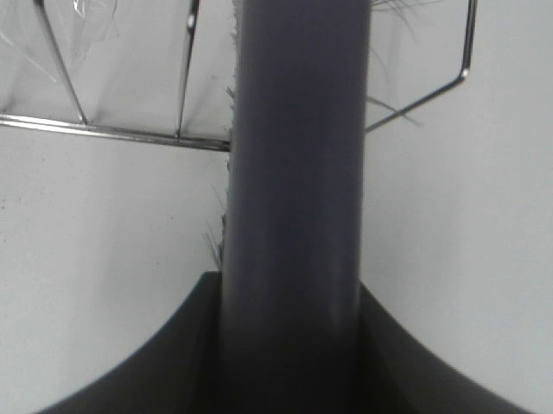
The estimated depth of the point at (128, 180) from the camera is 0.204 m.
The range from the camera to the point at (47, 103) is 0.196 m.
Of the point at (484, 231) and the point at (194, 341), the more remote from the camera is the point at (484, 231).
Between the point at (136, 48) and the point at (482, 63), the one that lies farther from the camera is the point at (482, 63).
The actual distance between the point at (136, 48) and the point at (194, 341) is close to 0.166 m.
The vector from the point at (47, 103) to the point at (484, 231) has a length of 0.239 m.
